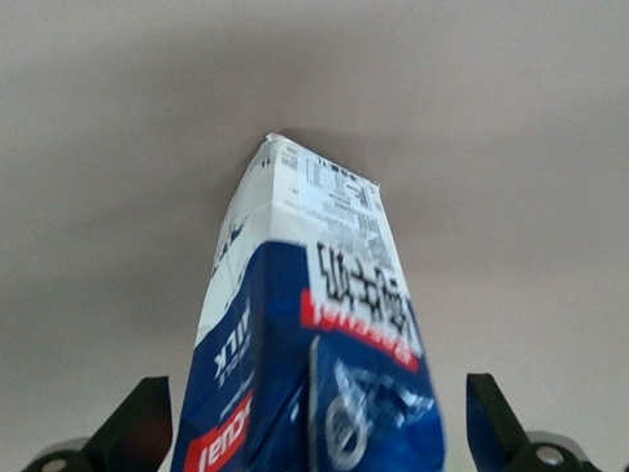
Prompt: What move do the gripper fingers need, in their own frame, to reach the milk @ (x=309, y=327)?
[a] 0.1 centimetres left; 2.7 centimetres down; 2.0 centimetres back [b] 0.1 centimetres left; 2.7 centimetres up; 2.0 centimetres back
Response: [b]

